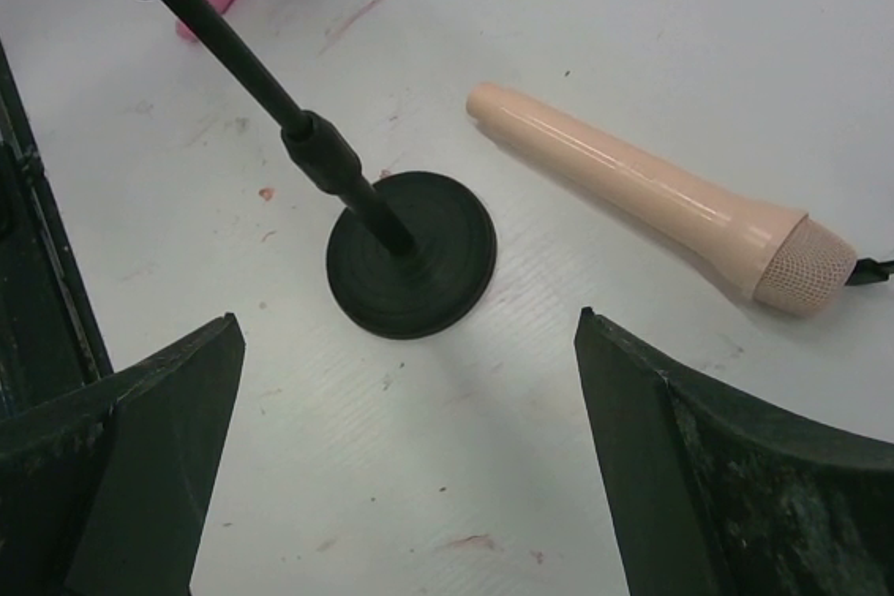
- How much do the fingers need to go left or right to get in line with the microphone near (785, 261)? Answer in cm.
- Right by 16.9 cm.
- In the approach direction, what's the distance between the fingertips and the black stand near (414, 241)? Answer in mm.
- 169 mm.
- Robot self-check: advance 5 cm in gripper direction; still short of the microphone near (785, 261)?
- Yes.
